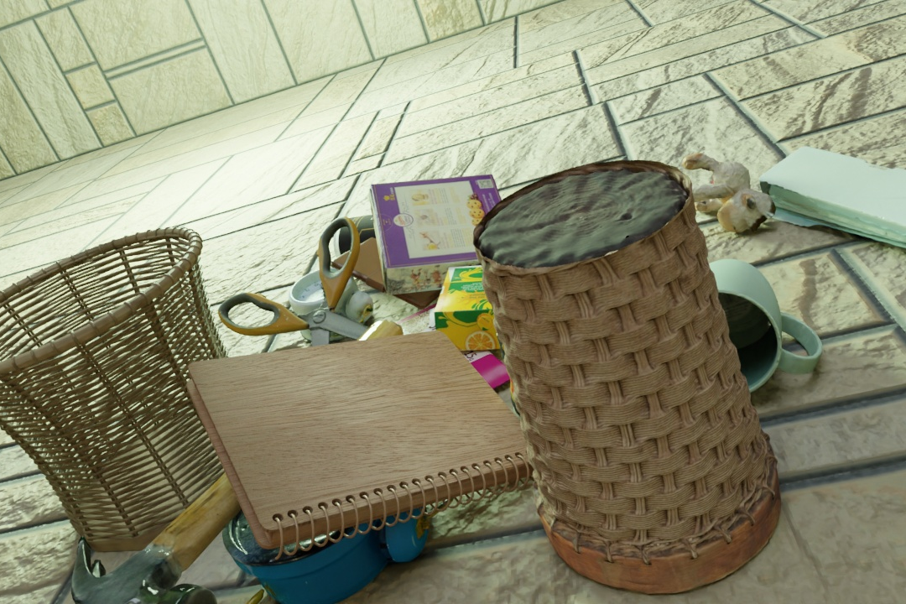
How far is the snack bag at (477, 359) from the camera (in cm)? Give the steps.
Endpoints: (403, 317), (507, 385)
Physical size: about 11.9 cm
Size in the image = sqrt((507 - 403)^2 + (385 - 317)^2) = 124 px
Focal length: about 770 px
Depth = focal length * physical size / size in the image = 770 * 11.9 / 124 = 73.9 cm
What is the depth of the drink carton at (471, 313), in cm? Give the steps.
Endpoints: (467, 266), (467, 351)
Physical size: about 8.2 cm
Size in the image = 351 - 266 = 85 px
Depth = focal length * physical size / size in the image = 770 * 8.2 / 85 = 74.3 cm
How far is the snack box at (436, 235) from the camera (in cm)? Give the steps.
Endpoints: (371, 199), (500, 199)
Physical size: about 14.3 cm
Size in the image = 500 - 371 = 129 px
Depth = focal length * physical size / size in the image = 770 * 14.3 / 129 = 85.4 cm
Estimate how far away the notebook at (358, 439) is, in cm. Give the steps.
Endpoints: (218, 459), (503, 402)
Physical size: about 20.4 cm
Size in the image = sqrt((503 - 218)^2 + (459 - 402)^2) = 291 px
Depth = focal length * physical size / size in the image = 770 * 20.4 / 291 = 54.0 cm
